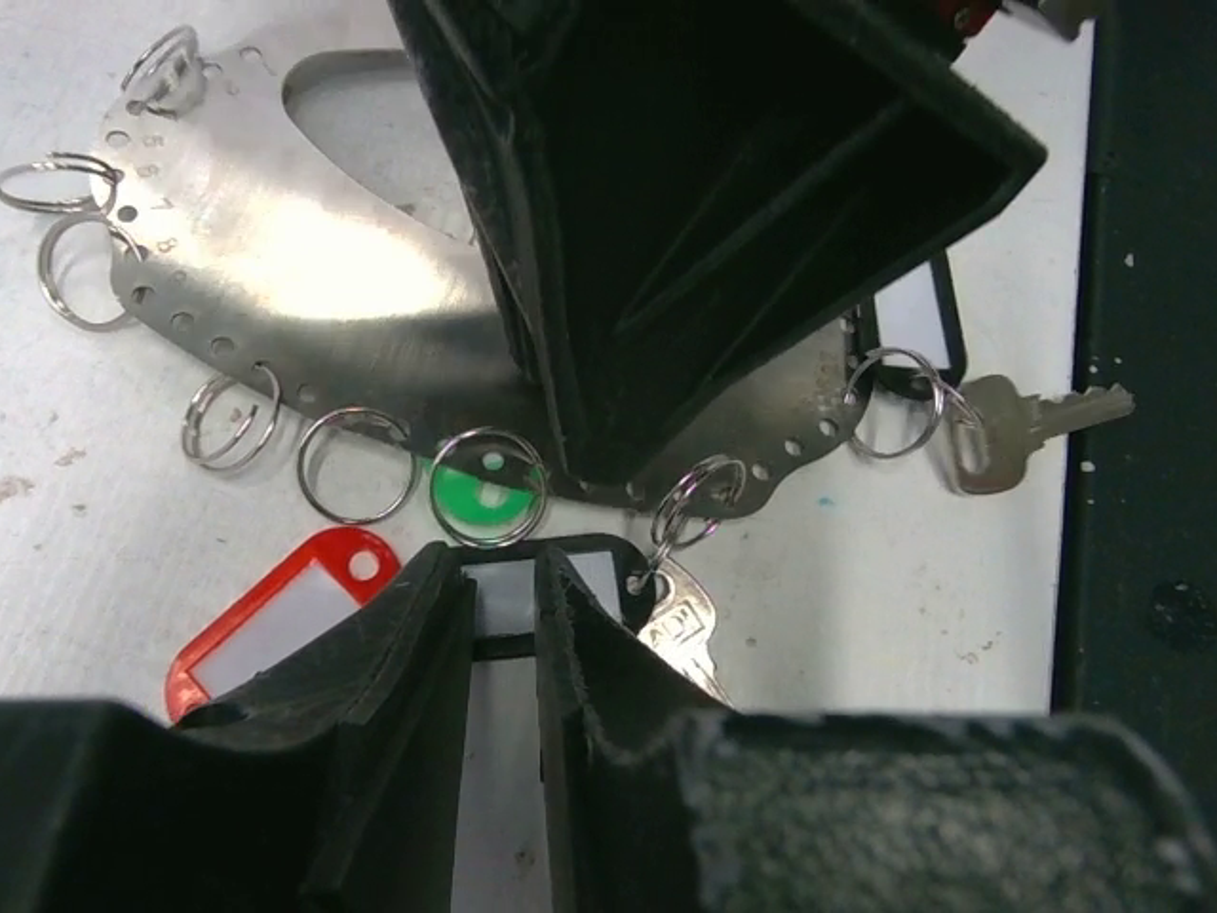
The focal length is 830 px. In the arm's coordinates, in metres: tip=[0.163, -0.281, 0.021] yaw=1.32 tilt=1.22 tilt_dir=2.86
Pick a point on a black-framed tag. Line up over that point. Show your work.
Black-framed tag: at (506, 594)
Where the gripper would land: (492, 573)
Error right in the image ≈ 0.002 m
Error up in the image ≈ -0.004 m
Image right, in the arm's axes = (cos(yaw), sin(yaw)) = (cos(1.32), sin(1.32)) = (0.248, 0.969)
Image up, in the arm's axes = (-sin(yaw), cos(yaw)) = (-0.969, 0.248)
Move = error right × image right + error up × image up = 0.002 × (0.248, 0.969) + (-0.004) × (-0.969, 0.248) = (0.004, 0.001) m
Target = tip + move = (0.163, -0.281) + (0.004, 0.001) = (0.167, -0.280) m
Distance to move = √(0.004² + 0.001²) = 0.004 m
Lined up already (within 0.02 m)? 0.004 < 0.02, so yes
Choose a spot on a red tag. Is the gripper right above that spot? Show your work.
Red tag: at (265, 619)
Where the gripper would land: (492, 573)
Error right in the image ≈ -0.043 m
Error up in the image ≈ -0.010 m
Image right, in the arm's axes = (cos(yaw), sin(yaw)) = (cos(1.32), sin(1.32)) = (0.248, 0.969)
Image up, in the arm's axes = (-sin(yaw), cos(yaw)) = (-0.969, 0.248)
Move = error right × image right + error up × image up = -0.043 × (0.248, 0.969) + (-0.010) × (-0.969, 0.248) = (-0.001, -0.044) m
Target = tip + move = (0.163, -0.281) + (-0.001, -0.044) = (0.162, -0.325) m
Distance to move = √((-0.001)² + (-0.044)²) = 0.044 m
Lined up (within 0.02 m)? 0.044 ≥ 0.02, so no
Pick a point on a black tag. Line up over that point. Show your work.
Black tag: at (911, 324)
Where the gripper would land: (492, 573)
Error right in the image ≈ 0.093 m
Error up in the image ≈ 0.060 m
Image right, in the arm's axes = (cos(yaw), sin(yaw)) = (cos(1.32), sin(1.32)) = (0.248, 0.969)
Image up, in the arm's axes = (-sin(yaw), cos(yaw)) = (-0.969, 0.248)
Move = error right × image right + error up × image up = 0.093 × (0.248, 0.969) + 0.060 × (-0.969, 0.248) = (-0.035, 0.105) m
Target = tip + move = (0.163, -0.281) + (-0.035, 0.105) = (0.128, -0.176) m
Distance to move = √((-0.035)² + 0.105²) = 0.111 m
Lined up already (within 0.02 m)? 0.111 ≥ 0.02, so no
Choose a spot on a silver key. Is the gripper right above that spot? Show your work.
Silver key: at (683, 619)
Where the gripper would land: (492, 573)
Error right in the image ≈ 0.037 m
Error up in the image ≈ -0.008 m
Image right, in the arm's axes = (cos(yaw), sin(yaw)) = (cos(1.32), sin(1.32)) = (0.248, 0.969)
Image up, in the arm's axes = (-sin(yaw), cos(yaw)) = (-0.969, 0.248)
Move = error right × image right + error up × image up = 0.037 × (0.248, 0.969) + (-0.008) × (-0.969, 0.248) = (0.017, 0.034) m
Target = tip + move = (0.163, -0.281) + (0.017, 0.034) = (0.180, -0.247) m
Distance to move = √(0.017² + 0.034²) = 0.038 m
Lined up (within 0.02 m)? 0.038 ≥ 0.02, so no
